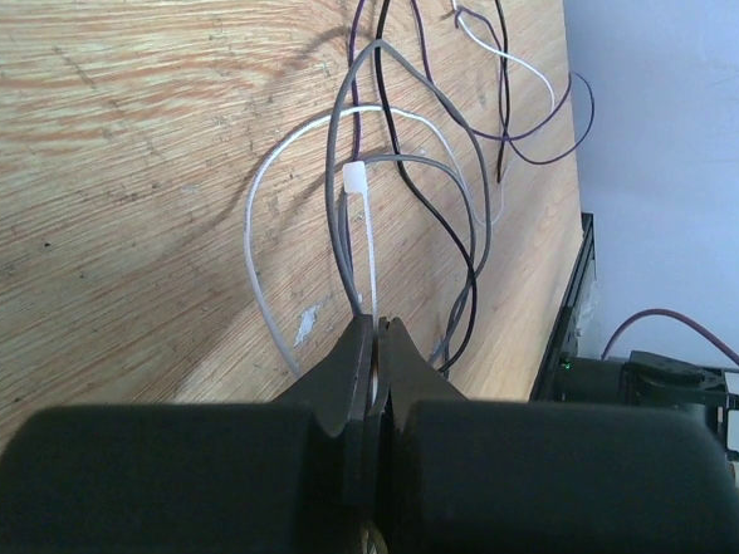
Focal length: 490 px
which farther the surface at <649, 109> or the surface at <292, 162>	the surface at <649, 109>
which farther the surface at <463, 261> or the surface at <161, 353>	the surface at <463, 261>
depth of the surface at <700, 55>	0.55 m
